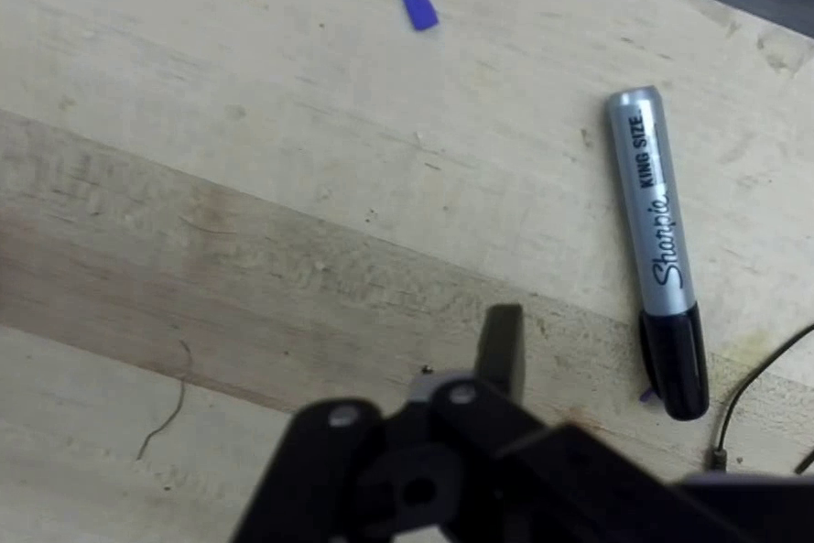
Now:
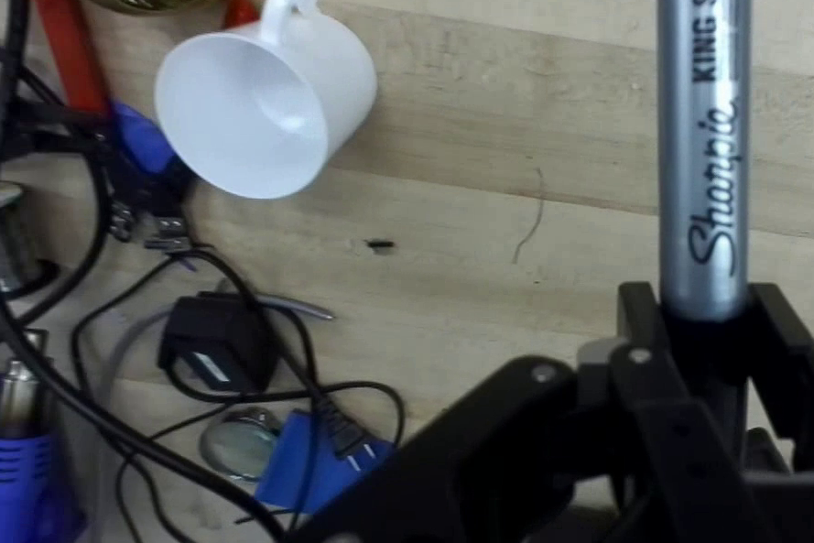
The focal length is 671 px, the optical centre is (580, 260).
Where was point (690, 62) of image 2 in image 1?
moved
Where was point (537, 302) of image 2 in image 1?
[168, 516]
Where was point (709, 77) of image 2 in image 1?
moved
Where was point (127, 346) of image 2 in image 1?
out of view
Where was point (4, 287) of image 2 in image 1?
out of view
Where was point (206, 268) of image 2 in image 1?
out of view
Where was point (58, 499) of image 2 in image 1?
out of view
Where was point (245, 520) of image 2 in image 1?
out of view
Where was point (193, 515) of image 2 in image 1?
out of view
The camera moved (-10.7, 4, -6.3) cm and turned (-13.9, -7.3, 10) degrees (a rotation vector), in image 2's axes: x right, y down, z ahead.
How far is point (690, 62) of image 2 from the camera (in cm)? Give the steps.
Same point in image 1: it moved, so can't triangulate
Depth ≈ 13.9 cm
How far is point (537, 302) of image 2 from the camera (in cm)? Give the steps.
Same point in image 1: (168, 516)
Lens distortion: small
Without the rotation = (168, 516) rotated by (13.9, 7.3, -10) degrees = (330, 384)
Parallax in x = 330 − 537 = -207 px
Pixels from centre = 330 − 580 = -250 px
Depth = (focal length × move right − pixels from centre × move ahead) / parallax = (671 × (-10.7) − (-250) × (-6.3)) / (-207) = (-7179.7 − 1575) / (-207) = -8754.7 / (-207) = 42.3 cm
